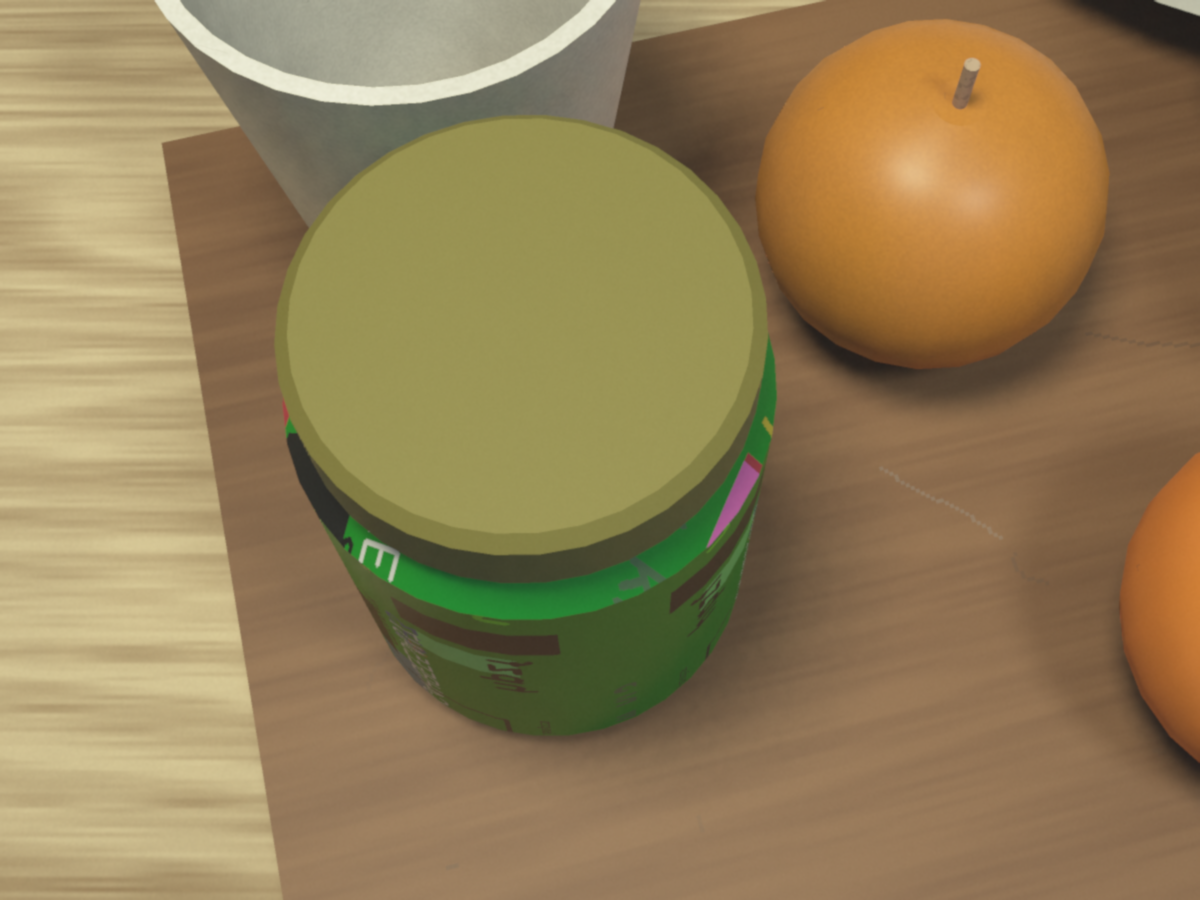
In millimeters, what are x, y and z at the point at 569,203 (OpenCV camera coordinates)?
(-4, -32, 199)

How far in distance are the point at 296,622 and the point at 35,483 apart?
59 millimetres

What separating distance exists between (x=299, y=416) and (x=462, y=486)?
23 mm

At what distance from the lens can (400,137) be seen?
0.222 metres

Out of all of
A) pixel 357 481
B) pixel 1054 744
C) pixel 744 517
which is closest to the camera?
pixel 357 481

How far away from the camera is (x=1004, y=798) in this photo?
0.263 metres

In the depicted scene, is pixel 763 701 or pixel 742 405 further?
pixel 763 701

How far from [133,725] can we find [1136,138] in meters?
0.227

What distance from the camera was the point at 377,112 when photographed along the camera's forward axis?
0.215 meters

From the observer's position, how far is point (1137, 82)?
320mm

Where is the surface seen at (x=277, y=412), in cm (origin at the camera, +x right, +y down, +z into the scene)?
(-6.2, -0.7, 29.4)

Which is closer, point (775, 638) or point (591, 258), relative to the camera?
point (591, 258)

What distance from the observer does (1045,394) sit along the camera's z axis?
11.52 inches

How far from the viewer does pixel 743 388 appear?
0.189 metres

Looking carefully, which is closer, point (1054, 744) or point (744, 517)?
point (744, 517)

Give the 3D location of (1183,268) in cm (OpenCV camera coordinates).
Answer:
(11.5, -3.6, 30.2)

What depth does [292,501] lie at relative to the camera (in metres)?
0.287

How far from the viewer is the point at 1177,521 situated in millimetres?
238

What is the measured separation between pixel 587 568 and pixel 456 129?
6.1 cm

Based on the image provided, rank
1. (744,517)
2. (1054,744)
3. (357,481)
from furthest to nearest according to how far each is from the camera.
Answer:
(1054,744)
(744,517)
(357,481)

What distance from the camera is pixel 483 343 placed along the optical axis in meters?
0.191

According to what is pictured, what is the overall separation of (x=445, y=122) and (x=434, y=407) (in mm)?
53

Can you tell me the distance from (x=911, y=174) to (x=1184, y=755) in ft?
0.365
